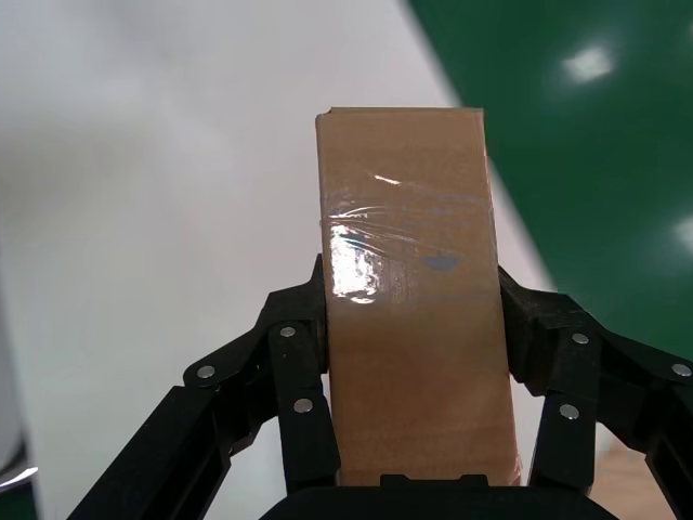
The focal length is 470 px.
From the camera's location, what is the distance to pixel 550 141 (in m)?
0.772

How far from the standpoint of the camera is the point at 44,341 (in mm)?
502

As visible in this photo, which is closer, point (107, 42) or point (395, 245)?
point (395, 245)

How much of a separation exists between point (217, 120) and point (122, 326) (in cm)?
27.5

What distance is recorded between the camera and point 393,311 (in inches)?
5.46

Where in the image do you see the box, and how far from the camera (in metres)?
[408, 324], 0.138 metres

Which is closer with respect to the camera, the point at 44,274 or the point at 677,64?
the point at 44,274

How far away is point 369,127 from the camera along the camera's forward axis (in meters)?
0.149

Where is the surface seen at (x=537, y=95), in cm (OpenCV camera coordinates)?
(32.2, -27.7, 77.6)

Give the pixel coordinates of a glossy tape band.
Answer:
[404,238]

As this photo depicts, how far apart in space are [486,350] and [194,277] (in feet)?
1.468

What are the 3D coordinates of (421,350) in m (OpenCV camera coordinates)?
(0.022, 0.026, 0.137)

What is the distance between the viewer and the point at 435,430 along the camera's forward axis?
0.133 m

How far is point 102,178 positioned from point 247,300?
23.0 cm

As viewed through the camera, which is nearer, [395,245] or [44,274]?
[395,245]

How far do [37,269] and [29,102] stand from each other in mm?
226

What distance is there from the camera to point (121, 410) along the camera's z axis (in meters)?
0.484

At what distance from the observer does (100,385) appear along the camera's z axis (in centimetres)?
49.1

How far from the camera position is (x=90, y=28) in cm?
64.8
